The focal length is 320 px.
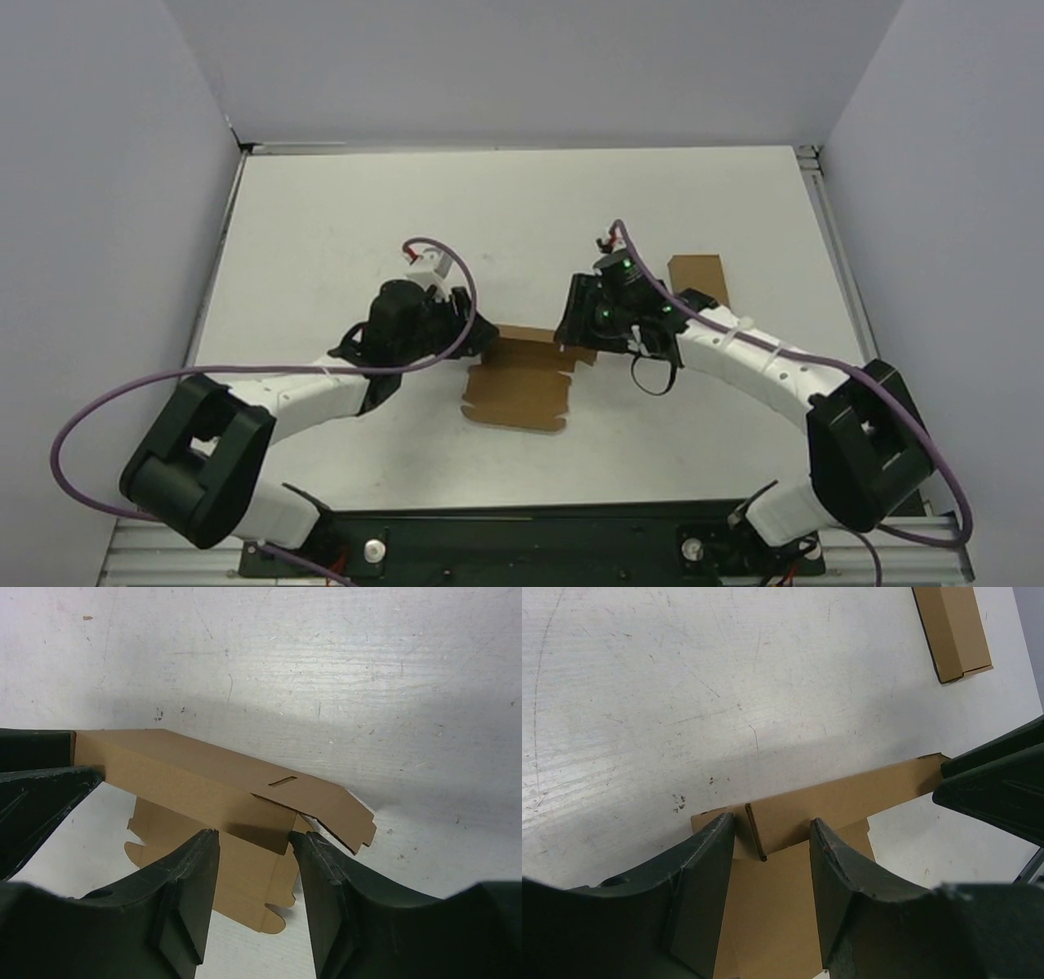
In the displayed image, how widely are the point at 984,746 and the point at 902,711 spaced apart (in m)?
0.133

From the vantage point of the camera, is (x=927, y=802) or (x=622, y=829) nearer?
(x=622, y=829)

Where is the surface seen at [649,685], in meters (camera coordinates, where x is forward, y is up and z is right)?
(0.197, 0.063, -0.082)

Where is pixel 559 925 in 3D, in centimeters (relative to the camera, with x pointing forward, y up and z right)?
(4.0, -1.8, -2.8)

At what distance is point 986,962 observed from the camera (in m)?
0.029

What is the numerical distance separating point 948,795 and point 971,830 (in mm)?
248

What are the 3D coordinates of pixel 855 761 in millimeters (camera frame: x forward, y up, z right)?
(288, 23, 66)

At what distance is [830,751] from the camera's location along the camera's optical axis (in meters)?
0.273

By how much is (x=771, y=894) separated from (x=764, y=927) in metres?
0.022

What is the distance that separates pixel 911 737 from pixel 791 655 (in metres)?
0.160

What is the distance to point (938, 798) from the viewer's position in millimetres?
187

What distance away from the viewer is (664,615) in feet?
0.675

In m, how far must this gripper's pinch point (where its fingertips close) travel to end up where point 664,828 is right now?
0.081

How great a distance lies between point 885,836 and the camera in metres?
0.301

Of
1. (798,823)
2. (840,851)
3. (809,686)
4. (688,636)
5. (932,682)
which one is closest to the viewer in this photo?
(840,851)

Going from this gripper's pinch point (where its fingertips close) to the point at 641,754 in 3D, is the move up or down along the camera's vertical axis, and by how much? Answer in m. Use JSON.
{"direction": "up", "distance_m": 0.036}

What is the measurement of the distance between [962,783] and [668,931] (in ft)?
0.561

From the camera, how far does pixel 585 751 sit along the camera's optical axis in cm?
17.6

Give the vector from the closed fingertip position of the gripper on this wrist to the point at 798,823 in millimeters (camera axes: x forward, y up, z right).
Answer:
(1, 0, 13)

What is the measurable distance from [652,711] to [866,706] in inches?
7.59

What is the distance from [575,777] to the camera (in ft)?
0.565

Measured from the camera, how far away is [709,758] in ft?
0.704

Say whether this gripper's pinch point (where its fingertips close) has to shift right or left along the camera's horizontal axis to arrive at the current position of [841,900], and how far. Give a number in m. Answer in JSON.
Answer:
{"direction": "right", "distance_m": 0.018}

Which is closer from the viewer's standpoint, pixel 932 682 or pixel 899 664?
pixel 899 664

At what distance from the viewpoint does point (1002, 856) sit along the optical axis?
16.65 inches

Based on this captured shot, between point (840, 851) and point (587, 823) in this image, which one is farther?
point (587, 823)

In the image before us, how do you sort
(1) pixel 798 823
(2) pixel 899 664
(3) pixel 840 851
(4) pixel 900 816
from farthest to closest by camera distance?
(2) pixel 899 664
(4) pixel 900 816
(1) pixel 798 823
(3) pixel 840 851
